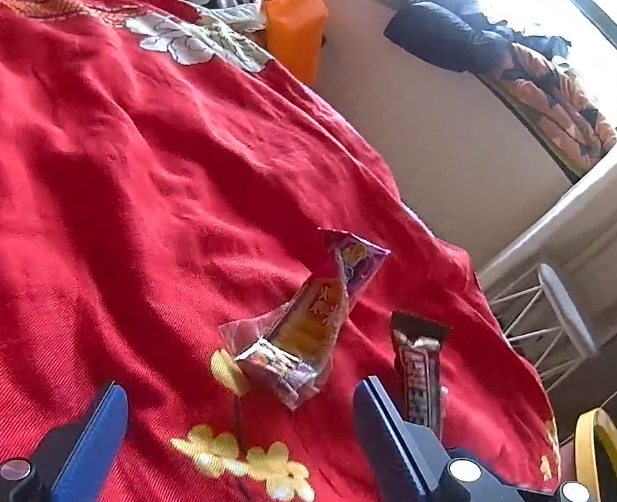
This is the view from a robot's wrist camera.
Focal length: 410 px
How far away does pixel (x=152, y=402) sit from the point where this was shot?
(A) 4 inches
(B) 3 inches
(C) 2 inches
A
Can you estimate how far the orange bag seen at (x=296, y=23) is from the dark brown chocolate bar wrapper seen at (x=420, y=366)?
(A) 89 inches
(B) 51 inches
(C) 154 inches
B
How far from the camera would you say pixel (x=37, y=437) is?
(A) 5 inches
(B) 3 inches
B
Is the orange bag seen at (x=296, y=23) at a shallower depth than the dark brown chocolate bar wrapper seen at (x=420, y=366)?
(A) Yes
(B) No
B
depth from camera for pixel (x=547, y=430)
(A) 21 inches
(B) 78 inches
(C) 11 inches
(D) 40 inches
C
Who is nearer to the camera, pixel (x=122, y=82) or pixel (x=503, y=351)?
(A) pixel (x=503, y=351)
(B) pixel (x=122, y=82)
B
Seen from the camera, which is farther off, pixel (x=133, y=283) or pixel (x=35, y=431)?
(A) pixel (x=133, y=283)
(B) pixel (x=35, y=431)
A
